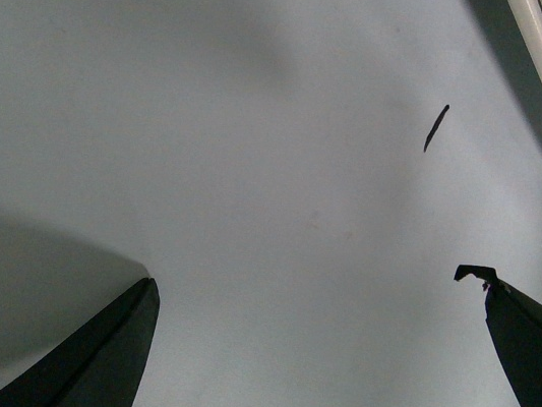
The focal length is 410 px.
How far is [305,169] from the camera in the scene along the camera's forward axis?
0.13 metres

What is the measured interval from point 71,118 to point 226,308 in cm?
6.4

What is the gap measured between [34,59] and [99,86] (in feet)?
0.04

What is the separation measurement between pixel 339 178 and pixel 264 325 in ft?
0.17

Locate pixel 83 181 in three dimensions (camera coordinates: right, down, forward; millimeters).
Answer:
(-41, -5, 89)

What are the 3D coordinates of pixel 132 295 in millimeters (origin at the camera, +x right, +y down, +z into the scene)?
(-29, 20, 87)

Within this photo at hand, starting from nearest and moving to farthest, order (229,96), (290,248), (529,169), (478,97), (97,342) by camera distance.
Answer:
1. (97,342)
2. (229,96)
3. (290,248)
4. (478,97)
5. (529,169)

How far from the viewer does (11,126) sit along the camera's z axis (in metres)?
0.08

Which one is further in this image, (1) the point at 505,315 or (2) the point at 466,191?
(2) the point at 466,191

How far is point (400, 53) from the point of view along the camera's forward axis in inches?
5.58

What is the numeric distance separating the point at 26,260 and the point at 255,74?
2.77 inches

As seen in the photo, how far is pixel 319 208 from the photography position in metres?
0.13

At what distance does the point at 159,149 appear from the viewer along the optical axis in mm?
97

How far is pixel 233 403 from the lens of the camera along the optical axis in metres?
0.12

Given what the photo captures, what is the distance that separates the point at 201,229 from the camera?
0.11 metres

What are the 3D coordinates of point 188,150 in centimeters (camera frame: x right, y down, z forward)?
(-2.1, -1.3, 10.2)

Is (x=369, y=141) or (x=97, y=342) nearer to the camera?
(x=97, y=342)

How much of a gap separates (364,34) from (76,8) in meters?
0.09

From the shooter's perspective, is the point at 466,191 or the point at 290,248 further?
the point at 466,191

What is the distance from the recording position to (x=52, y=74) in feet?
0.27

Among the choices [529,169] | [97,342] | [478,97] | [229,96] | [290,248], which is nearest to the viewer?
[97,342]

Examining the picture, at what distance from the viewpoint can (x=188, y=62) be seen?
0.10 metres
